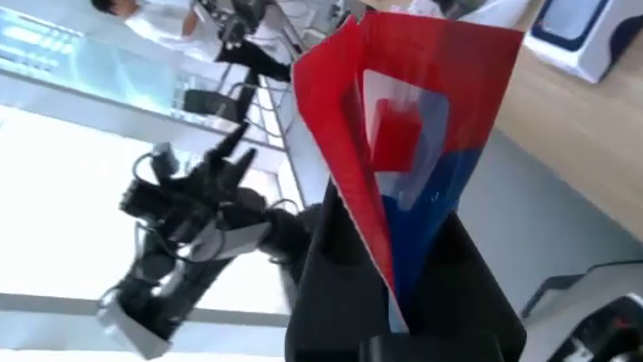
Point (536, 61) or point (577, 163), which one's closer?
point (577, 163)
Which is farther away in this picture, point (282, 159) or point (583, 226)?
point (282, 159)
How far is point (251, 1) located from point (577, 163)?
1999 mm
Say the depth of point (581, 58).
410 mm
Find which of point (251, 1) and point (572, 113) lies farther from the camera.
point (251, 1)
